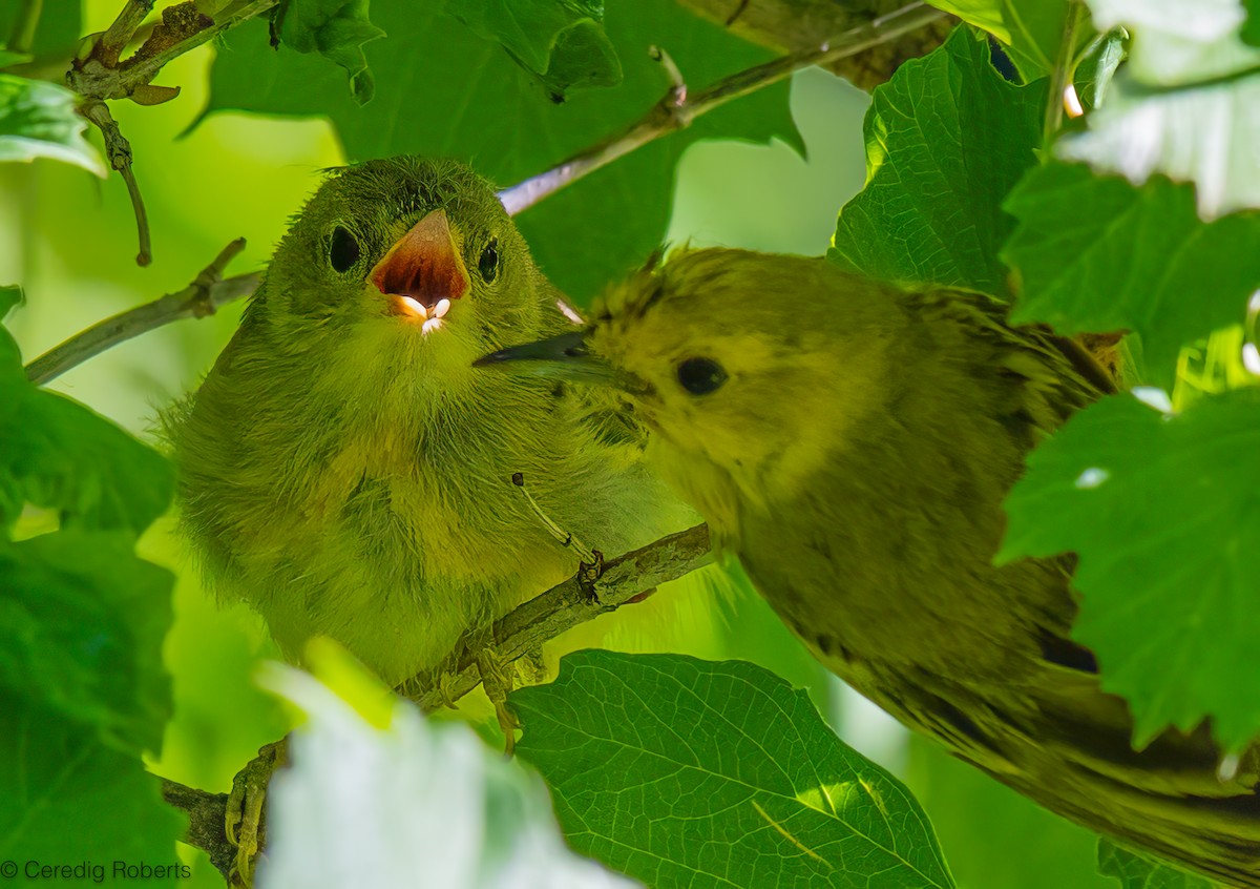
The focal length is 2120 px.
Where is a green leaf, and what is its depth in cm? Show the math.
Location: (941, 169)
Edge pixels: (903, 277), (984, 40)
Apparent size = √((984 − 903)² + (277 − 40)²) = 250 px
True size ≈ 3.2 cm
Distance = focal length × true size ÷ apparent size = 2120 × 3.2 ÷ 250 = 27.1 cm
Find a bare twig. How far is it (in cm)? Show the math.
Location: (506, 649)
Edge pixels: (185, 839), (707, 529)
Apparent size = √((707 − 185)² + (839 − 529)²) = 607 px
True size ≈ 7.8 cm
Distance = focal length × true size ÷ apparent size = 2120 × 7.8 ÷ 607 = 27.2 cm
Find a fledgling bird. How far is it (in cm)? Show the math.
Location: (398, 429)
Edge pixels: (398, 160), (398, 682)
Apparent size = 682 − 160 = 522 px
True size ≈ 7.9 cm
Distance = focal length × true size ÷ apparent size = 2120 × 7.9 ÷ 522 = 32.1 cm
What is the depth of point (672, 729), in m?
0.268
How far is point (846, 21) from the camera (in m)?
0.332
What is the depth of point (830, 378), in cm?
25.8
